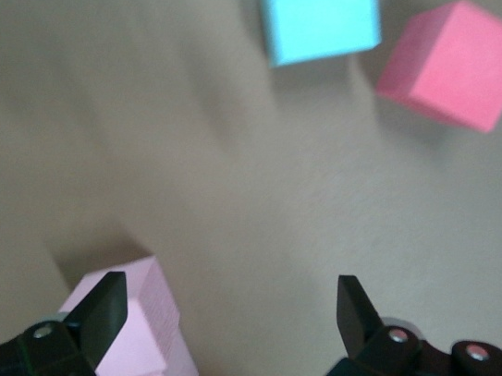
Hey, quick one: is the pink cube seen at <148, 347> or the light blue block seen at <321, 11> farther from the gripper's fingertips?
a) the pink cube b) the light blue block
b

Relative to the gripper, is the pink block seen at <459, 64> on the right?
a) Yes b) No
a

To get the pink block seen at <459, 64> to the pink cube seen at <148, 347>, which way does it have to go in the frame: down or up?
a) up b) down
b

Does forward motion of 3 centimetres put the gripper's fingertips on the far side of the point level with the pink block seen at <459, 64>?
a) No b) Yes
a

